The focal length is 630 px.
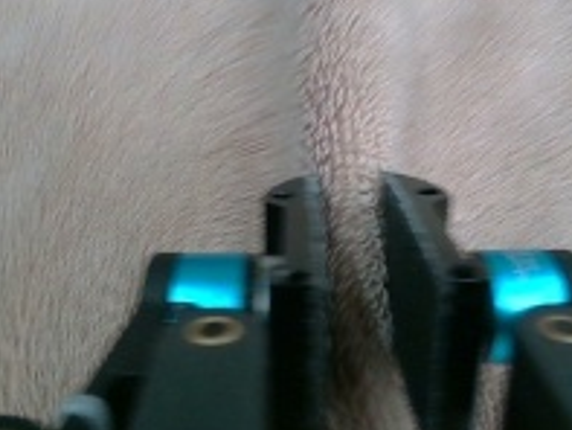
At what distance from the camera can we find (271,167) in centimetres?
13.8

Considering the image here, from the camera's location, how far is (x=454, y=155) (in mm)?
145

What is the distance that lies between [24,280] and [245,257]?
0.199 ft

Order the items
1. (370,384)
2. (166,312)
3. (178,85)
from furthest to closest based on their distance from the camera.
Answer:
1. (178,85)
2. (370,384)
3. (166,312)

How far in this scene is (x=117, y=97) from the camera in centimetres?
15.3

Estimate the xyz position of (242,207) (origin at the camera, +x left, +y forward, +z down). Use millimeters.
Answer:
(9, 133, -2)

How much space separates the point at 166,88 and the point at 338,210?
5.9 centimetres

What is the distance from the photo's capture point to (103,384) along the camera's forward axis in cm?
6.7

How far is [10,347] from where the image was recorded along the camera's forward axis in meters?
0.116

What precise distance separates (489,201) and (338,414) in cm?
6.1

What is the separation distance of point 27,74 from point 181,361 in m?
0.119

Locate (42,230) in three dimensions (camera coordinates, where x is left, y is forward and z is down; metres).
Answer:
(0.050, 0.130, 0.003)

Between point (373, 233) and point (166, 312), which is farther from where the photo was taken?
point (373, 233)

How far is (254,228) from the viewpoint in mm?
130

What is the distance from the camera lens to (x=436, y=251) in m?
0.084

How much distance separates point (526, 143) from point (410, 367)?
0.082 metres

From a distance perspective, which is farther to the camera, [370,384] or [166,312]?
[370,384]

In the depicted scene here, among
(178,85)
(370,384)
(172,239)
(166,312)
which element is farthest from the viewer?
(178,85)

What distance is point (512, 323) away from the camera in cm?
7.5

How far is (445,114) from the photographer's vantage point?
15.3 centimetres

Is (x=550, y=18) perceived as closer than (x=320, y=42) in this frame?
No

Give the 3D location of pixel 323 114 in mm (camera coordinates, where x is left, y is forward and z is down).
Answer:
(-8, 134, -21)

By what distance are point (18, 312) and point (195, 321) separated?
64 millimetres
